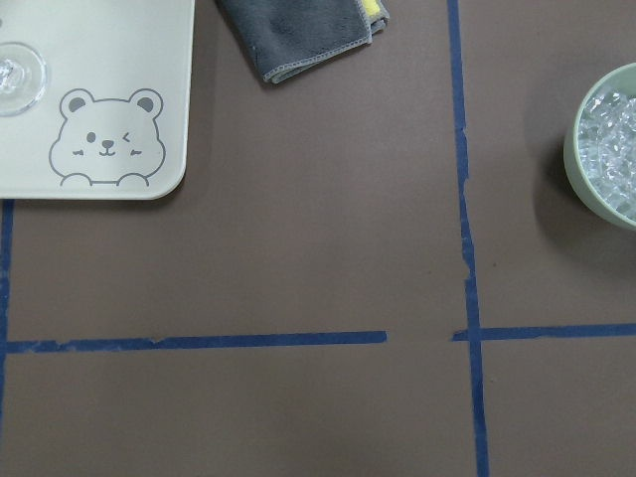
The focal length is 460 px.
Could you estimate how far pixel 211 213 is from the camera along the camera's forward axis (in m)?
0.397

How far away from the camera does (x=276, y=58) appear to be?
40.1cm

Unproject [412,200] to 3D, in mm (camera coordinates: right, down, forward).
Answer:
(81, -32, 396)

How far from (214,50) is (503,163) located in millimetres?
278

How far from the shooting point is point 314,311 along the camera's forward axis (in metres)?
0.384

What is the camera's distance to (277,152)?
404mm

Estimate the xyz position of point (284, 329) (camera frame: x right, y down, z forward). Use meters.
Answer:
(-0.029, 0.077, 0.382)

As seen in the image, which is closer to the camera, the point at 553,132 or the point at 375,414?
the point at 375,414

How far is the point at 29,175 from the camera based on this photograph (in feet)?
1.321

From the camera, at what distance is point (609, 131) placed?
36.3cm

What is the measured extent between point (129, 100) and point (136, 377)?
241 mm

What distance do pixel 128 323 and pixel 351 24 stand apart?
1.063ft

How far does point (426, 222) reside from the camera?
0.393 meters

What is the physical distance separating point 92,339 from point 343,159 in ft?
0.855

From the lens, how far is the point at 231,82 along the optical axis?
1.359 ft

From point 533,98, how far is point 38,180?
0.442 m

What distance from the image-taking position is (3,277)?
392 millimetres

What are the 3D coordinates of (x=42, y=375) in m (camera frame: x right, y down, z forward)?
(-0.229, 0.114, 0.379)

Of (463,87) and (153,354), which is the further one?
(463,87)

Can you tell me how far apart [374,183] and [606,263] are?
0.207m
